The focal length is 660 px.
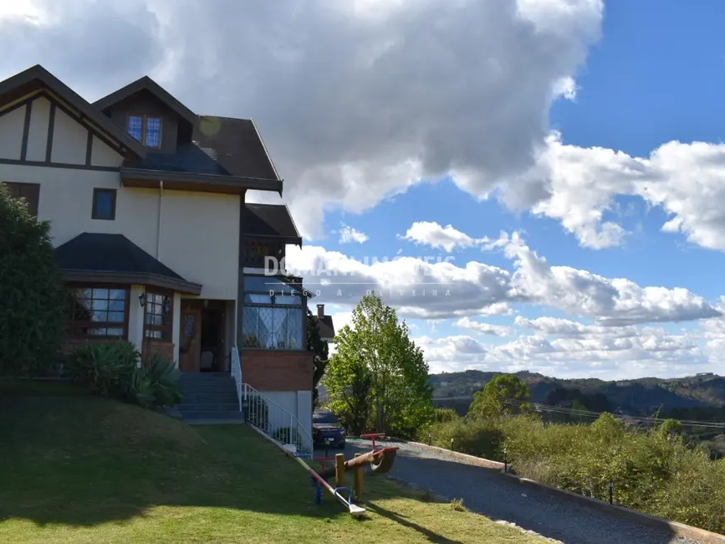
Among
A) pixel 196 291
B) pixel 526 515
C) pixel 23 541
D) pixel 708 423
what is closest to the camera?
pixel 23 541

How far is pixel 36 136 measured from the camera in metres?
19.4

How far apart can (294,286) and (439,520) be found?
13254mm

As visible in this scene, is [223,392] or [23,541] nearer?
[23,541]

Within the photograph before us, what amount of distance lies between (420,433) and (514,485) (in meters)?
16.4

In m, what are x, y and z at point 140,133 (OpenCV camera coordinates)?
(-7.10, -4.43, 21.27)

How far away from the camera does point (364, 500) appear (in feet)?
33.3

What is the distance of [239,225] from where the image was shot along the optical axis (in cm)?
2091

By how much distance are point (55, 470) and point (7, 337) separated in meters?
3.93

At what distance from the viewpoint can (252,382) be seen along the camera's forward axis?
66.7 feet

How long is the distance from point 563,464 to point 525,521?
3448mm

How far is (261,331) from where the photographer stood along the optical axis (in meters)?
21.0

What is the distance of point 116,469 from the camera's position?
10.7 metres

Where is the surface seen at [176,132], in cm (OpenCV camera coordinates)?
(-605, -453, 2162)

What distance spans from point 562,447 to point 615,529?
184 inches

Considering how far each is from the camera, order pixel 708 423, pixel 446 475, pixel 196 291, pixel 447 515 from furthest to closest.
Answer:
pixel 708 423 > pixel 196 291 > pixel 446 475 > pixel 447 515

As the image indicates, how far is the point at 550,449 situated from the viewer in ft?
50.0

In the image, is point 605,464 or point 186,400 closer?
point 605,464

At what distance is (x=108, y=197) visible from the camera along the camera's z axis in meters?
20.0

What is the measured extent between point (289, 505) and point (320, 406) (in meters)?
29.7

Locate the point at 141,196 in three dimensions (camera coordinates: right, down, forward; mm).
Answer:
(-6724, -2303, 20209)

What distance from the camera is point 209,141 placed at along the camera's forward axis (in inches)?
915
